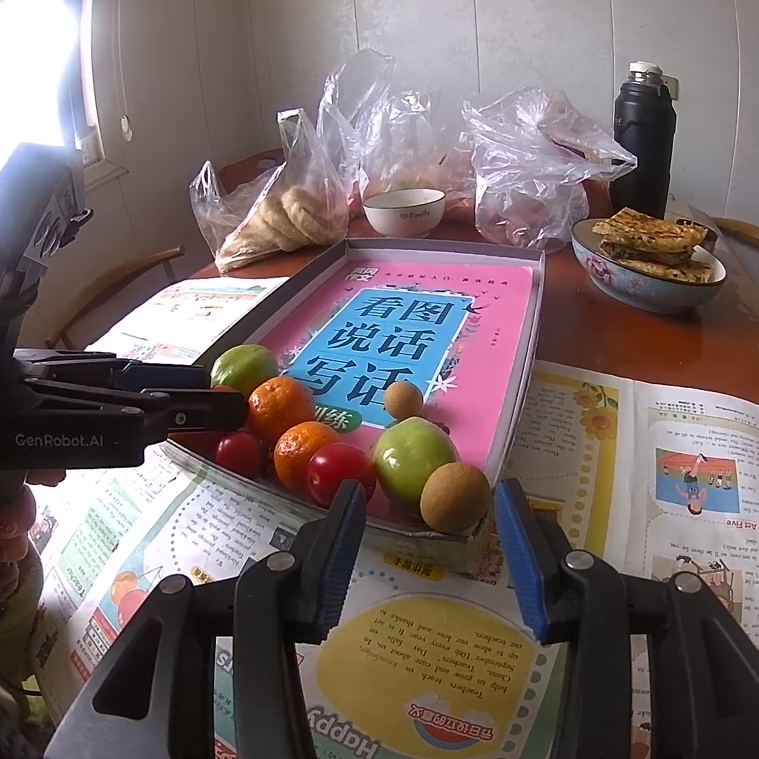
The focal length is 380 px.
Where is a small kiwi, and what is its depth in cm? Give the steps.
Location: (455, 498)
Endpoints: (427, 524), (481, 471)
Size in the image = √((481 - 427)² + (524 - 471)²) = 76 px
Physical size ≈ 2.8 cm
Depth = focal length × physical size / size in the image = 380 × 2.8 / 76 = 14.0 cm
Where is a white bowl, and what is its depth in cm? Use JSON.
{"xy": [398, 213], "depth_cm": 43.5}
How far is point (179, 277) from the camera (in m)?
0.96
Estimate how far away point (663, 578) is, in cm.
14.5
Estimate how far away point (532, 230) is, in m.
0.41
